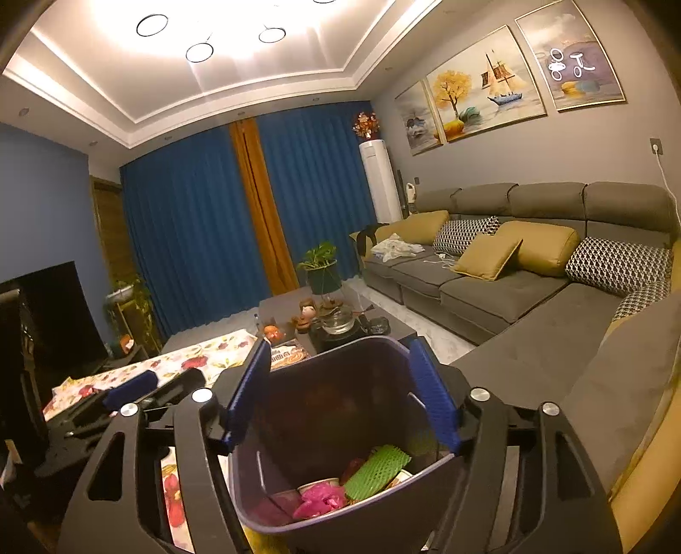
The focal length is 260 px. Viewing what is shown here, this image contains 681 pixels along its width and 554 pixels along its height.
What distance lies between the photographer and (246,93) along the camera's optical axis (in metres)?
2.431

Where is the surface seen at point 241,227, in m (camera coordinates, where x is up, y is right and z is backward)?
(0.633, -1.225, -3.101)

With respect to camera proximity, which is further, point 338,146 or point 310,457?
point 338,146

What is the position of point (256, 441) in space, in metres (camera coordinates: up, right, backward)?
(-0.203, -0.104, -0.270)

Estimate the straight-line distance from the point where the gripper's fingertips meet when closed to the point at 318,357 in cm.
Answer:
23.4

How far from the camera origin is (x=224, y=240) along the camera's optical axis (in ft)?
10.032

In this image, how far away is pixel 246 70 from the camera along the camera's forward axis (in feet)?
6.607

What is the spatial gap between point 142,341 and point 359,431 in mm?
2415

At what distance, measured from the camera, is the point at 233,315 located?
3.197 metres

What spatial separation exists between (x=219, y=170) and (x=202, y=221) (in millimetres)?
692

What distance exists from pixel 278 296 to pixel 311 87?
8.446 feet

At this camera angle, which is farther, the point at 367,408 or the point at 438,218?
the point at 438,218

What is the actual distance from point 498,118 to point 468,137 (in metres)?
0.422

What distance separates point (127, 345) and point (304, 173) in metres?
2.814

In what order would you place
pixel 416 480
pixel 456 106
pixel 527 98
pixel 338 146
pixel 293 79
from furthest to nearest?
pixel 338 146 → pixel 293 79 → pixel 456 106 → pixel 527 98 → pixel 416 480

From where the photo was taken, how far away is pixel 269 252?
3.232 meters

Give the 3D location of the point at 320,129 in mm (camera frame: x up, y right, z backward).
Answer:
(2009, -257, -3144)

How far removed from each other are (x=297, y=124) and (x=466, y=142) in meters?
2.178

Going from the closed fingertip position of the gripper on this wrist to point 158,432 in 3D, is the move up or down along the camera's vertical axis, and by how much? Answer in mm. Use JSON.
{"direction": "down", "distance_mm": 17}

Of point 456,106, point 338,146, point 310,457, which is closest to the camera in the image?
point 310,457

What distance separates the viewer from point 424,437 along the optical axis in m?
0.300

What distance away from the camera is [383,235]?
2.846 meters

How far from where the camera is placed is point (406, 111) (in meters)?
2.652

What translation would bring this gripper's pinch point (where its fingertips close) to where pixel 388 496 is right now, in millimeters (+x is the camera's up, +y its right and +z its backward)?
(-121, 34, -10)

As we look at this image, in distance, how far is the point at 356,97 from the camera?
306.8 cm

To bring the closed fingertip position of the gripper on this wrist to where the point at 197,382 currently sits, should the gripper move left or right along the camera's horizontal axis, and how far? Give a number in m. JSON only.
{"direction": "left", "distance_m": 0.089}
